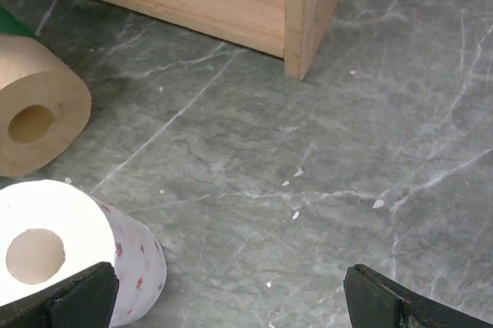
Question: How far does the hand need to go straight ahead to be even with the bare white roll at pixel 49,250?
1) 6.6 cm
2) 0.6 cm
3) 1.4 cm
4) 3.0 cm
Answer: 1

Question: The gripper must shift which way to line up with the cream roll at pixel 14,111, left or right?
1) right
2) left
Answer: 2

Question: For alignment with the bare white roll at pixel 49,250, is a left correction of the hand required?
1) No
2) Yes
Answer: 2

